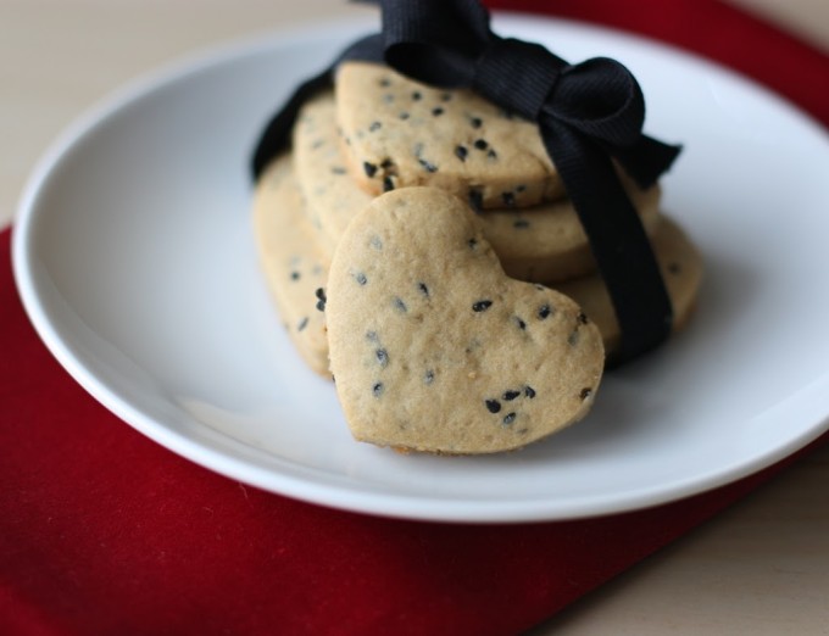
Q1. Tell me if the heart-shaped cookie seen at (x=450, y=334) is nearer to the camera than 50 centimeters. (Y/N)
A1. Y

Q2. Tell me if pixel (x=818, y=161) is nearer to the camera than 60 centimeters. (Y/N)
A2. Y

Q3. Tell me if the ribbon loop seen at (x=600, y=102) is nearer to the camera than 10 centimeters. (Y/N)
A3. N

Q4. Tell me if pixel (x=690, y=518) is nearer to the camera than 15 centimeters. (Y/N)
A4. N

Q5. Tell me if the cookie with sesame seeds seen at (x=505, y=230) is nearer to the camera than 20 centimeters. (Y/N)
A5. N

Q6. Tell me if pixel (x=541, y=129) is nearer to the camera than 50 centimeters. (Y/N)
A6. Y

